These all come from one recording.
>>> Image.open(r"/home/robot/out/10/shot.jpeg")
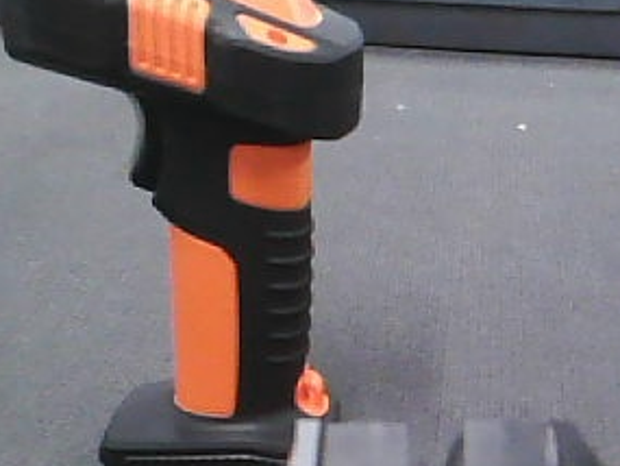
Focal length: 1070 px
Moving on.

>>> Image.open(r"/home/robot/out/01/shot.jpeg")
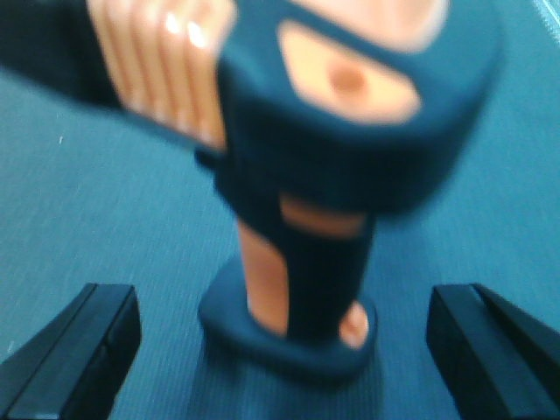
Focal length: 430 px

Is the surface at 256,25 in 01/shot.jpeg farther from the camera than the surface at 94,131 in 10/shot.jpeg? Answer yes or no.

No.

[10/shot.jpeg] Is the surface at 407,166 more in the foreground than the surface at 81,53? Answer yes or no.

No.

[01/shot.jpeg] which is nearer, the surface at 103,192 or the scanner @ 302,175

The scanner @ 302,175.

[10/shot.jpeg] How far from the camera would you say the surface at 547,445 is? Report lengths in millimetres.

108 millimeters.

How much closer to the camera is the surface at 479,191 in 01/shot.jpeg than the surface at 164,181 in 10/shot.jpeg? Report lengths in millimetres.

79 millimeters.

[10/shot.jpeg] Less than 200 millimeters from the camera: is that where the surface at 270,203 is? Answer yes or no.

No.

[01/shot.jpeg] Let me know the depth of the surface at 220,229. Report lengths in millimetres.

244 millimeters.

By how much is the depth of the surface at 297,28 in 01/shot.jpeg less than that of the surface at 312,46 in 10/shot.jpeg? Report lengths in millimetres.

241 millimeters.

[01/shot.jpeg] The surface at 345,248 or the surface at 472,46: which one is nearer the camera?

The surface at 472,46.

